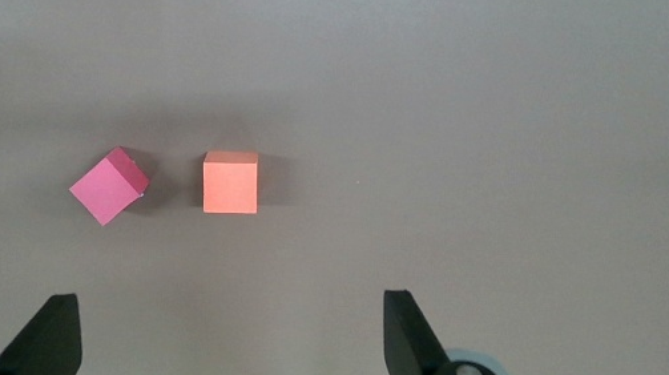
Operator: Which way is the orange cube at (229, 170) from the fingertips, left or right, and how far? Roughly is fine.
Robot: That's 3 centimetres to the left.
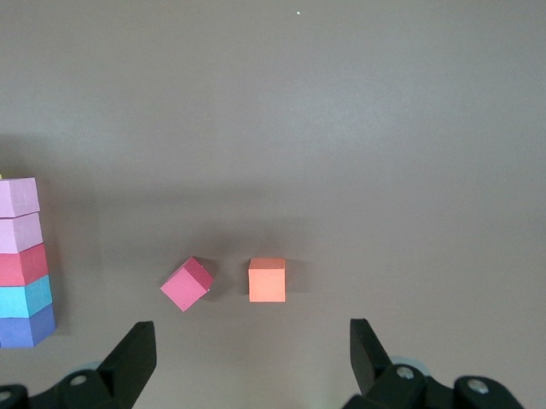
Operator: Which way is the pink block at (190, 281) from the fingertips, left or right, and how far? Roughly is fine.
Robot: That's 13 centimetres to the left.
